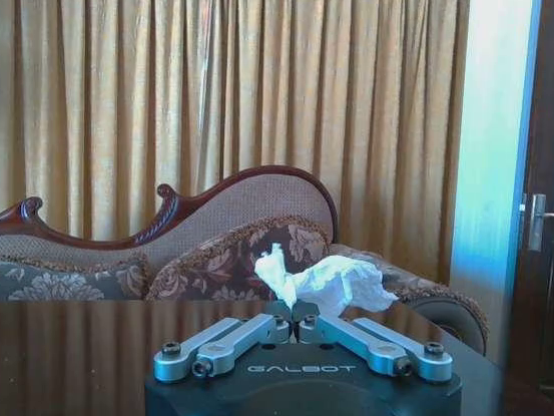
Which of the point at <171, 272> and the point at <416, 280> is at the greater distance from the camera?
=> the point at <171, 272>
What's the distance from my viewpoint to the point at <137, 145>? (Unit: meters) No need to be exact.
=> 2.2 metres
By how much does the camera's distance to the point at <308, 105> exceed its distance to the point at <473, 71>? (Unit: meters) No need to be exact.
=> 0.3 metres
